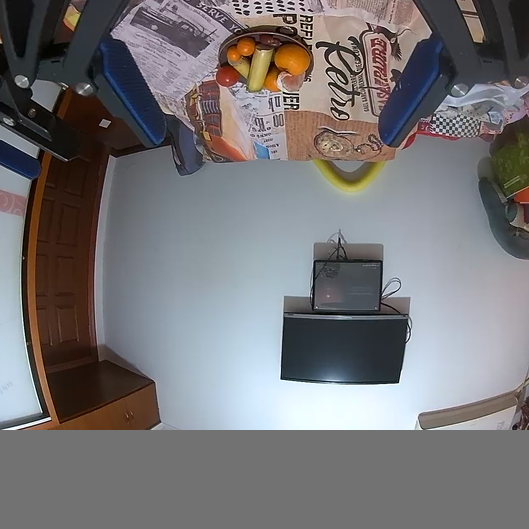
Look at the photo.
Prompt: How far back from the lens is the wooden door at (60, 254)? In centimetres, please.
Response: I'd estimate 159.5 centimeters.

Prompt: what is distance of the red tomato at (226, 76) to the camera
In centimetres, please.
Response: Around 48.4 centimeters.

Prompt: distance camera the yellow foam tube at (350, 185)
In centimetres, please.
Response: Estimated at 146.9 centimeters.

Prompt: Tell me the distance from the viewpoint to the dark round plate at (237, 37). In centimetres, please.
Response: The dark round plate at (237, 37) sits about 39.1 centimeters away.

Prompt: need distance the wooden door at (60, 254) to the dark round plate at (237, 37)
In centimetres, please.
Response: Around 210.2 centimeters.

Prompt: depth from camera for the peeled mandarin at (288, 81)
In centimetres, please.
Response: About 45.2 centimeters.

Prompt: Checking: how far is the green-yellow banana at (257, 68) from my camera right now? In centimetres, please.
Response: I'd say 44.8 centimeters.

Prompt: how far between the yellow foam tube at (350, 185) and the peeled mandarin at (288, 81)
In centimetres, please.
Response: The distance is about 112.1 centimeters.

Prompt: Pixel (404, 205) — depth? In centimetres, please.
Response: Roughly 138.8 centimeters.

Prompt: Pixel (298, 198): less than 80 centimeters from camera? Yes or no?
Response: No

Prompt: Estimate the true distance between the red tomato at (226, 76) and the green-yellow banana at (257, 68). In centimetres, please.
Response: Around 7.5 centimeters, point to point.

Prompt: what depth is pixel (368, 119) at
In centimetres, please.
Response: Estimated at 63.1 centimeters.

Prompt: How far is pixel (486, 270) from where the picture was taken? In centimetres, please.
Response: The depth is 113.6 centimeters.

